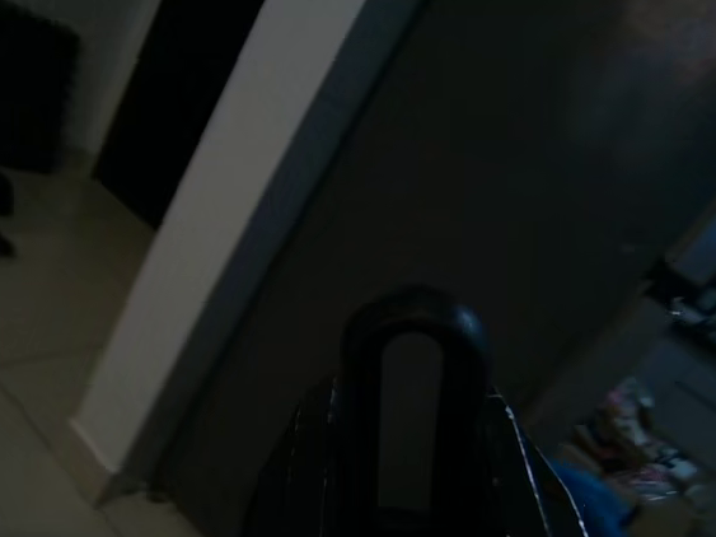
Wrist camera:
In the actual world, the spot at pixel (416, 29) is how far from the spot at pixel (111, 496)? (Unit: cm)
97.3 cm
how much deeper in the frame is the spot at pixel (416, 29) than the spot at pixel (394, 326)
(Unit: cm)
72.4 cm
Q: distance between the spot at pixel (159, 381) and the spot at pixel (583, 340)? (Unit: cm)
65.1 cm
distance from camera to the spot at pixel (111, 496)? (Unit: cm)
92.9 cm
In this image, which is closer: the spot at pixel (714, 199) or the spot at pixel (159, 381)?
the spot at pixel (714, 199)
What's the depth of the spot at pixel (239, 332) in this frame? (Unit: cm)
89.9 cm
